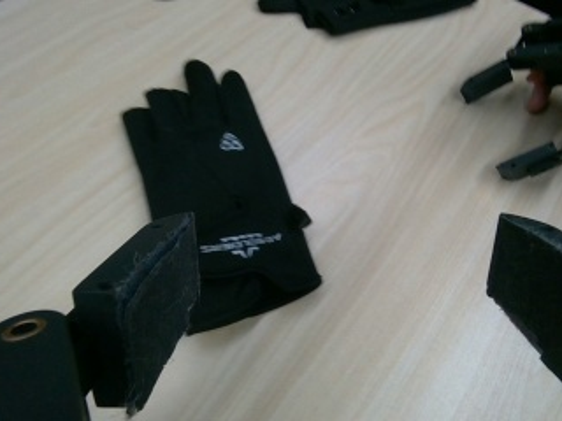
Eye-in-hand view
Could you check which is nearer to the camera, the glove at <220, 202> or the point at <485, 137>?

The glove at <220, 202>

What's the length of the vector from the glove at <220, 202> to the point at <392, 23>?

About 26.9 centimeters

How far is the point at <213, 118> from where the picture was taken?

About 28.0 centimeters

Can you estimate how far the point at <213, 118> is from the point at <533, 190>?

About 25.0 centimeters

